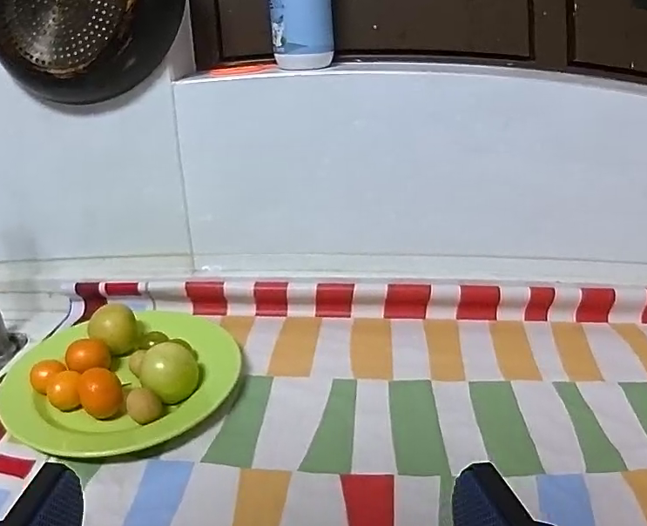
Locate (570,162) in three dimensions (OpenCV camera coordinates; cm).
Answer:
(24.9, -10.4, 49.3)

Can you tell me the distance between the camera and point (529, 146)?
492 millimetres

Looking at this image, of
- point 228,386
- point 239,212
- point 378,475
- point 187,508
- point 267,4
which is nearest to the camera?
point 187,508

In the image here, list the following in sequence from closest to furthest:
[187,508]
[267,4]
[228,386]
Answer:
[187,508], [228,386], [267,4]

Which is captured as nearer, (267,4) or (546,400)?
(546,400)

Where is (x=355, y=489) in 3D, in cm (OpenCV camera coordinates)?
(2.3, 14.7, 32.7)

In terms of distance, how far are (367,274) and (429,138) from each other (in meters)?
0.151

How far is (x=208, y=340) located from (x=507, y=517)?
1.365ft

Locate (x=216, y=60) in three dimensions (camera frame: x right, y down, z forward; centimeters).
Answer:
(-11.1, -22.1, 54.4)

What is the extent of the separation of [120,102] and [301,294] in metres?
0.271

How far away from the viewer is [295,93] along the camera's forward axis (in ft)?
1.608

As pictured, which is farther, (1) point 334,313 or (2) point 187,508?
(1) point 334,313

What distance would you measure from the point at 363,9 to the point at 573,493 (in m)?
0.481

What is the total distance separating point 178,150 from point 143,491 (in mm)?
333

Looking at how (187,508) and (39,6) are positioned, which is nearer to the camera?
(187,508)

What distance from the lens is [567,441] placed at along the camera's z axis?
0.361 meters

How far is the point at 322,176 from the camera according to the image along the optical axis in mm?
520

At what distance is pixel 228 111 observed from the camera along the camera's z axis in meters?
0.501

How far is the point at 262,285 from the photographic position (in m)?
0.541

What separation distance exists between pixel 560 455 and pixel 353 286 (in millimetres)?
261

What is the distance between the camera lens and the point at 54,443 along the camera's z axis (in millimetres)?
345

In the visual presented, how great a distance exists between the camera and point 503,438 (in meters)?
0.369

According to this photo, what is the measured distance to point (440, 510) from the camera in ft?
1.009
